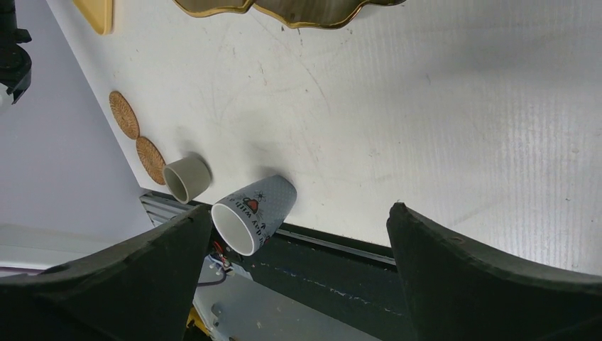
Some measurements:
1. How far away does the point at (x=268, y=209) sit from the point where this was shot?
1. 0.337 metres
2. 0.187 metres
1
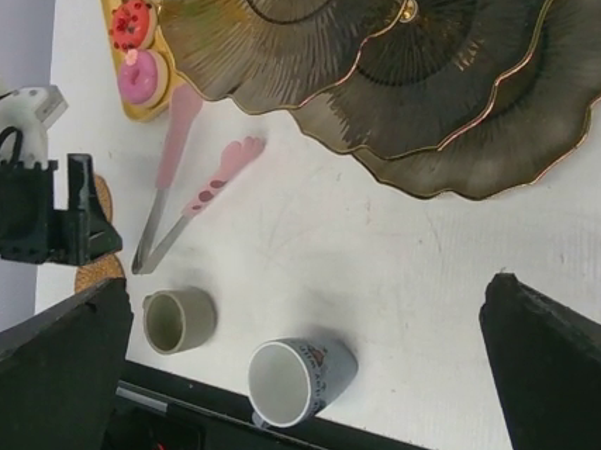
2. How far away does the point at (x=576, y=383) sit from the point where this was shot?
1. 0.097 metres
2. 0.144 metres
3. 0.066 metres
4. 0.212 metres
1
